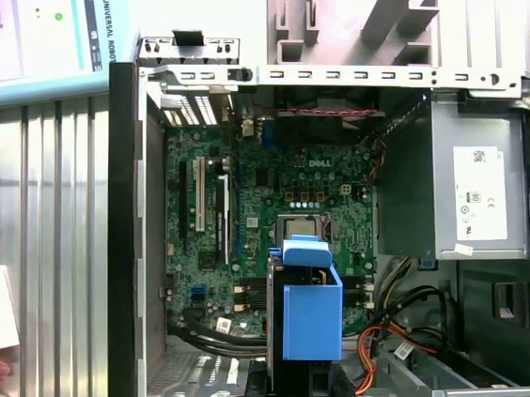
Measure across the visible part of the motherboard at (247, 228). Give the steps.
True size ≈ 24.2 cm
Endpoints: (166, 228), (372, 228)
Size in pixels = 372 - 166 = 206 px
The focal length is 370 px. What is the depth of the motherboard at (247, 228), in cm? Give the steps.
Distance = focal length · true size / size in pixels = 370 · 24.2 / 206 = 43.5 cm
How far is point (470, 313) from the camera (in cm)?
42.3
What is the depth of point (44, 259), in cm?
44.2
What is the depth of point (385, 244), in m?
0.430
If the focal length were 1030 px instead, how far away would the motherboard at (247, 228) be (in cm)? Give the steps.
Distance = focal length · true size / size in pixels = 1030 · 24.2 / 206 = 121.0 cm
